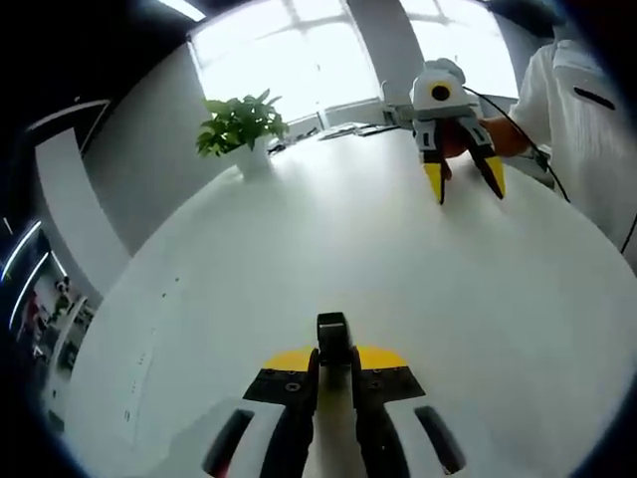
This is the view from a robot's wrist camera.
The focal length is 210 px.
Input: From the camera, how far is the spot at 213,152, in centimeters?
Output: Estimated at 69.3 cm.
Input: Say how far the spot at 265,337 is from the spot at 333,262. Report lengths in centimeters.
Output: Around 9.4 cm.
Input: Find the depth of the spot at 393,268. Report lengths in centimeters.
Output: Somewhere near 17.2 cm.
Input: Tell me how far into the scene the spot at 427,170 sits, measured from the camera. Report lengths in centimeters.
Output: Roughly 20.8 cm.
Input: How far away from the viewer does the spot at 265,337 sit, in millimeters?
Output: It's about 156 mm away.
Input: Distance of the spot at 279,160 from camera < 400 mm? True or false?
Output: false
